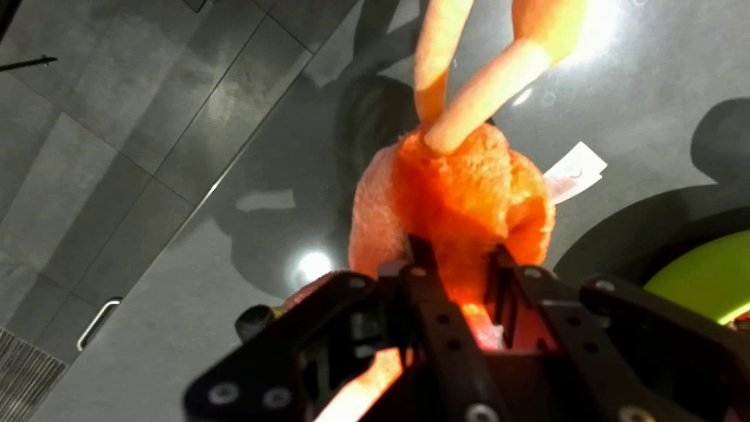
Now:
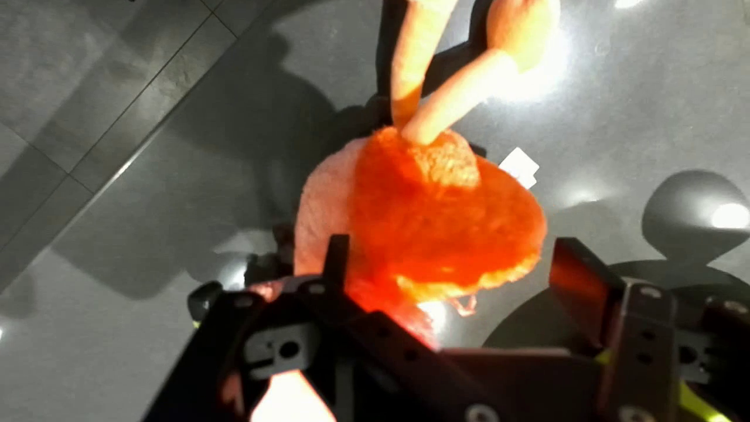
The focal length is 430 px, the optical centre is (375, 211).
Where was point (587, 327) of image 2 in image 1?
on the gripper
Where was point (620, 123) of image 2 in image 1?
[663, 63]
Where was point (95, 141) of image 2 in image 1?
[173, 144]
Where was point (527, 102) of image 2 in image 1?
[576, 54]
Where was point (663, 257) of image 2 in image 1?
[714, 181]
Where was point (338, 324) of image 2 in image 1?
on the gripper
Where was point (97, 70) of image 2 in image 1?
[171, 79]
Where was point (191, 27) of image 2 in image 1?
[249, 30]
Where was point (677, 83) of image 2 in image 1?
[713, 21]
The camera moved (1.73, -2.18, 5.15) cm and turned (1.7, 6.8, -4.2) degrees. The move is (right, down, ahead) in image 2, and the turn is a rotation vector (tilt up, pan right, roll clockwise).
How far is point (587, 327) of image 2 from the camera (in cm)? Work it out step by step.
In image 1: it moves with the camera, so can't triangulate
Depth by eye ≈ 13.9 cm
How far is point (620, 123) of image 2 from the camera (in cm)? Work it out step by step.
In image 1: (663, 63)
Lens distortion: small
Without the rotation = (663, 63) rotated by (-1.7, -6.8, 4.2) degrees = (601, 105)
Shift in x = 601 - 620 = -19 px
Pixels from centre = 601 - 375 = 226 px
Depth = (focal length × move right - pixels from centre × move ahead) / shift = (430 × 1.73 - 226 × 5.15) / (-19) = (743.9 - 1163.9) / (-19) = -420 / (-19) = 22.1 cm
